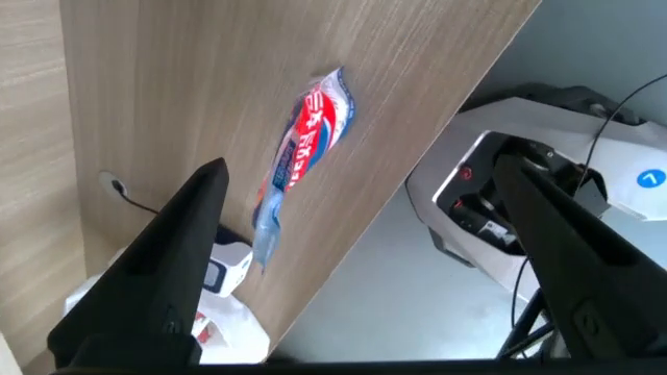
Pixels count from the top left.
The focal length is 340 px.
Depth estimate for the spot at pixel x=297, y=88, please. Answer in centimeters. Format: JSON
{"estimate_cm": 35.9}
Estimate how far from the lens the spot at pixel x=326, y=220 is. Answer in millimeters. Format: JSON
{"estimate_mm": 435}
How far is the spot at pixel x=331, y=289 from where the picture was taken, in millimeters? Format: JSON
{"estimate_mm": 1648}
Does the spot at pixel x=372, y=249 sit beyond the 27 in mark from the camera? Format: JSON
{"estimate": true}
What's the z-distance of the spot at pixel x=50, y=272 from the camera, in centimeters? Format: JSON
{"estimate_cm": 67.1}
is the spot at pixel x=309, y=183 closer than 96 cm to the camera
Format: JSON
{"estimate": true}
